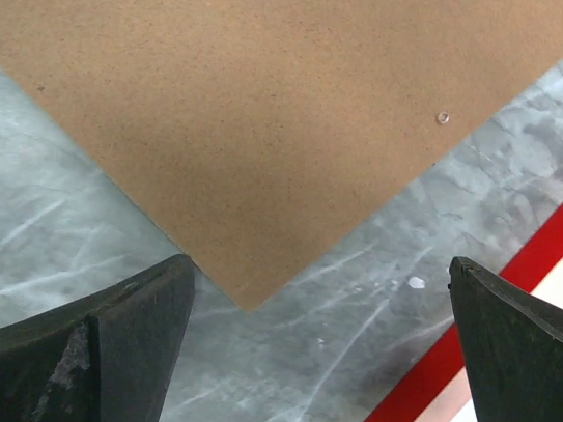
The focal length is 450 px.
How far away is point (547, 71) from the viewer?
0.165 metres

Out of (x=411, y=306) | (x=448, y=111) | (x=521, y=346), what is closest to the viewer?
(x=521, y=346)

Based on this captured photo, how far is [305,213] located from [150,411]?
0.077 m

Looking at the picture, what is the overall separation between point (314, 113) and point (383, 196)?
4.1cm

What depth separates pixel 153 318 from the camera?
123mm

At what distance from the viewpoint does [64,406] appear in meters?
0.085

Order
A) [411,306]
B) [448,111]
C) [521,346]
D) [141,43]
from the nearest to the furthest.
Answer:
[521,346]
[141,43]
[448,111]
[411,306]

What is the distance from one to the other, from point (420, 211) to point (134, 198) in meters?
0.103

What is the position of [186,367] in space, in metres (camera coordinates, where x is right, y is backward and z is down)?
(-0.034, -0.171, 0.058)

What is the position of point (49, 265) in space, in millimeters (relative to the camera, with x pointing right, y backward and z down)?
(-72, -150, 17)

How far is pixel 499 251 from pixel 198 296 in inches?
4.98

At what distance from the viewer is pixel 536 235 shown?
0.188 m

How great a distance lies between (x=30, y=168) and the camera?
0.459 feet

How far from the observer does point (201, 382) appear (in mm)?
174

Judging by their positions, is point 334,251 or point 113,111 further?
point 334,251

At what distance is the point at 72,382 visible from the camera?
8.8 centimetres

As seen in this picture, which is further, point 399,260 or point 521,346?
point 399,260

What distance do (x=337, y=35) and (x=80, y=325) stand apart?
0.110 meters

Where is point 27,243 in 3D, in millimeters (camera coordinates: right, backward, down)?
(-76, -146, 10)

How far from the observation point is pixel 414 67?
0.153 metres

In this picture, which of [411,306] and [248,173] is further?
[411,306]

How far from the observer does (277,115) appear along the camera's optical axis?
0.483 ft

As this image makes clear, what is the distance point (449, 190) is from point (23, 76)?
146 mm
